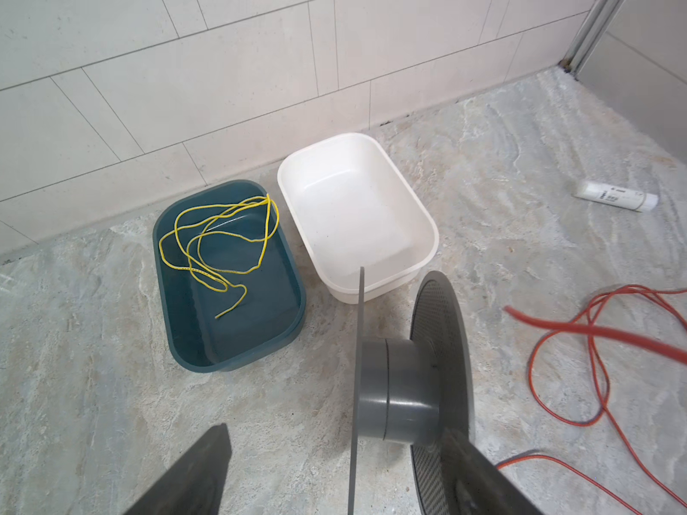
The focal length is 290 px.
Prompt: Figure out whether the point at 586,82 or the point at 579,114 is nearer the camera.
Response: the point at 579,114

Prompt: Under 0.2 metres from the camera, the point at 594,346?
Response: no

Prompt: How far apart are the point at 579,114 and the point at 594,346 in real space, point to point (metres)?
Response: 0.419 metres

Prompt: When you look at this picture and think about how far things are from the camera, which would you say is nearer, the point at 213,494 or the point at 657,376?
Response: the point at 213,494

